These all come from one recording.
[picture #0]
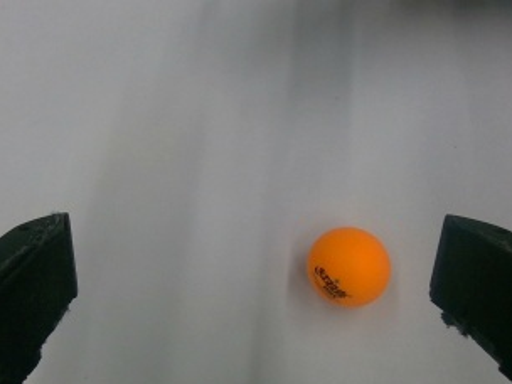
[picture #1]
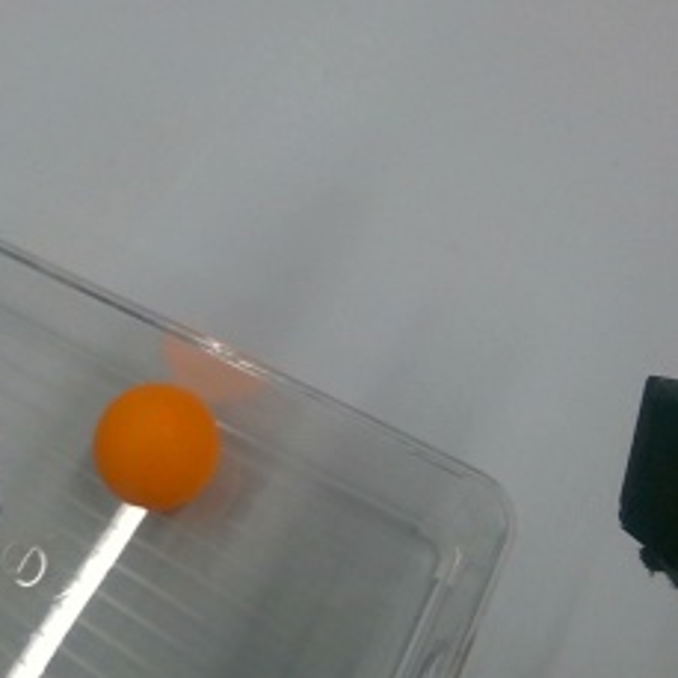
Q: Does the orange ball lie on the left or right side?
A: Left
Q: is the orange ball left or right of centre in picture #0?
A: Right
